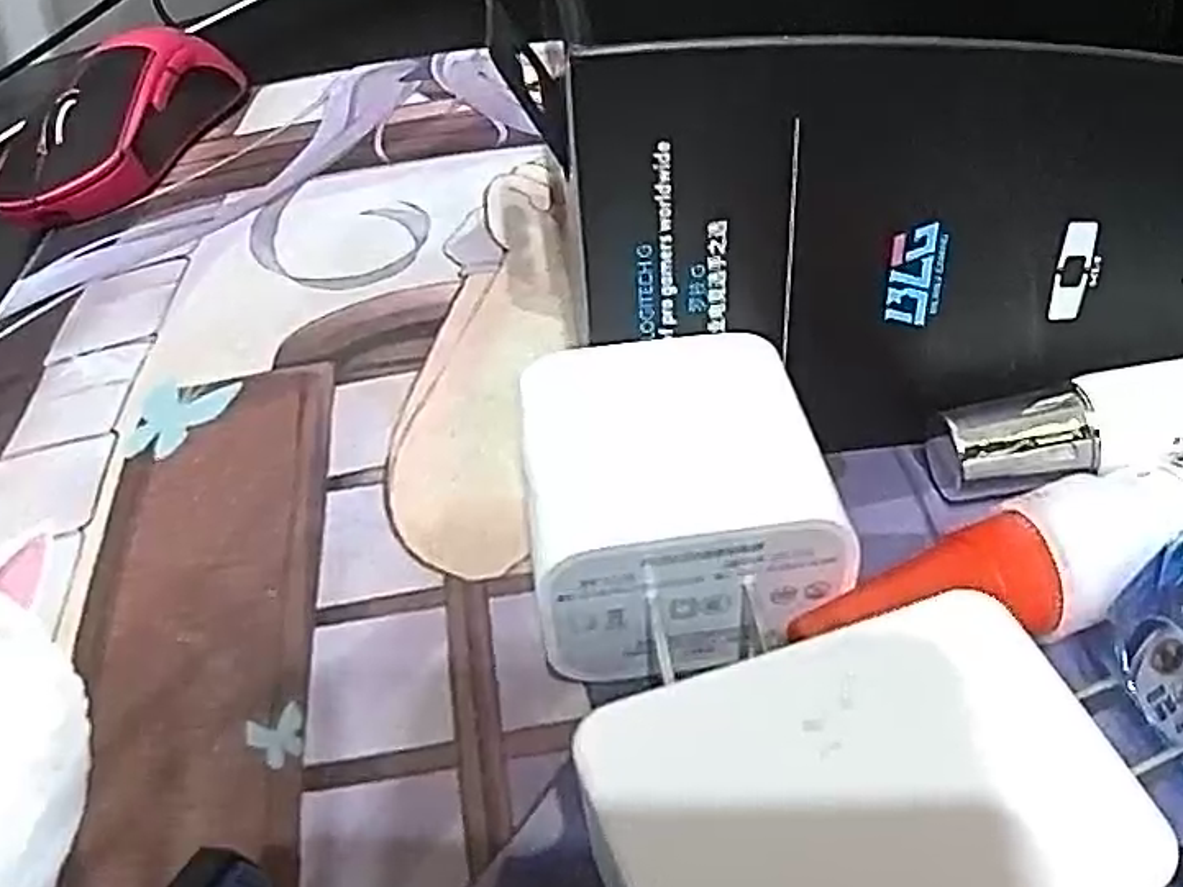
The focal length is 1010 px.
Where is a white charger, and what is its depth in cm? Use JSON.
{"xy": [689, 520], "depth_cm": 12.4}
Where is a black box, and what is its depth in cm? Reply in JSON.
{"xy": [954, 158], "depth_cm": 13.5}
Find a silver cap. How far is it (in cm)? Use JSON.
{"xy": [1000, 446], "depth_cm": 15.5}
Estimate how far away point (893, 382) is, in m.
0.162
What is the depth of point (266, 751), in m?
0.129
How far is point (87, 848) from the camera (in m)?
0.117
